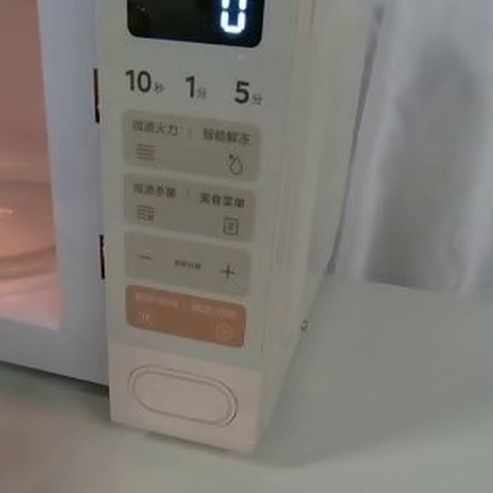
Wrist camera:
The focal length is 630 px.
Taking its longest dimension, the button measures about 6 centimeters.
